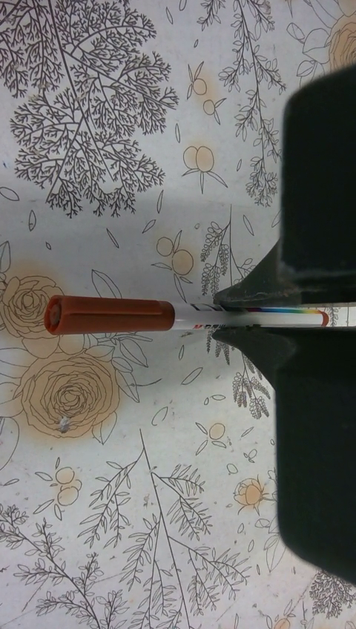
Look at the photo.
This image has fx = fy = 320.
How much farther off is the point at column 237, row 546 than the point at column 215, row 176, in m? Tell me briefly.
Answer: Around 0.035 m deeper.
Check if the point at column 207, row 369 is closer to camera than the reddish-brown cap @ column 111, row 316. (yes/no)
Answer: No
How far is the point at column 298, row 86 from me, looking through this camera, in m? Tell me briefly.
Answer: Estimated at 0.156 m.
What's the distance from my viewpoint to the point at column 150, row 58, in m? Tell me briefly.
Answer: Estimated at 0.132 m.
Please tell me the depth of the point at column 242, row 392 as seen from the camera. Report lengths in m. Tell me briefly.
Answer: Roughly 0.169 m from the viewpoint.
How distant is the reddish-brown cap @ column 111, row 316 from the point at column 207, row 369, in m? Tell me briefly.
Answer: About 0.075 m.
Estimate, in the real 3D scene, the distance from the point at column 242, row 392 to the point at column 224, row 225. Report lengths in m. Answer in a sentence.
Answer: It comes to 0.086 m.
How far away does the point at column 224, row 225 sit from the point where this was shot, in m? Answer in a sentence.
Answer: It's about 0.153 m away.
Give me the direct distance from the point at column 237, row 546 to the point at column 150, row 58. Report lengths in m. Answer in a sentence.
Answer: They're about 0.250 m apart.
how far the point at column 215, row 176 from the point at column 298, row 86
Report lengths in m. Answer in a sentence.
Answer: They're about 0.064 m apart.
